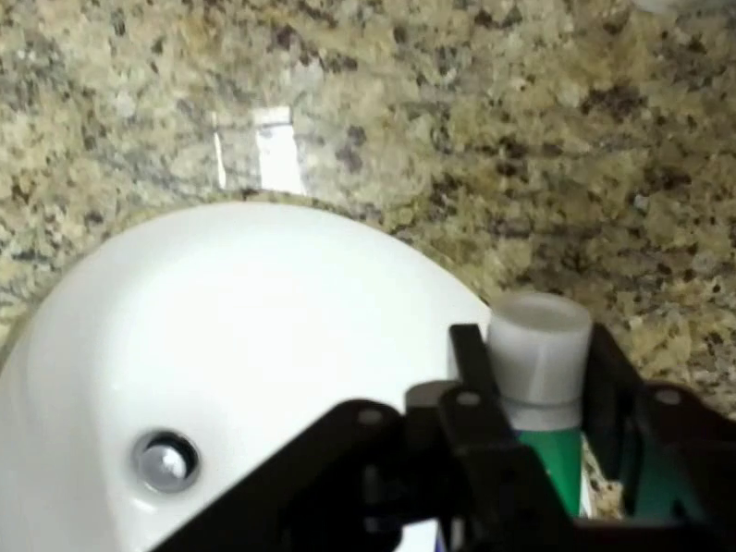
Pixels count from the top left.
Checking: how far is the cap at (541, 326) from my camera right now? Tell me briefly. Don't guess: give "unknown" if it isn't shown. That's 15.1 centimeters.
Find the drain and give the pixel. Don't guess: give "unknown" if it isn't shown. (167, 460)
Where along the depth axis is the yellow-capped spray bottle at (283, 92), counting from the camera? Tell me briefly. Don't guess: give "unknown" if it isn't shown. unknown
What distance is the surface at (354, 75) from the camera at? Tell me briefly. Roughly 29.9 centimeters.
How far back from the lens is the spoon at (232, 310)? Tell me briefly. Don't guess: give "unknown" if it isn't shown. unknown
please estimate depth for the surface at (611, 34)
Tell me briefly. The depth is 28.4 centimeters.
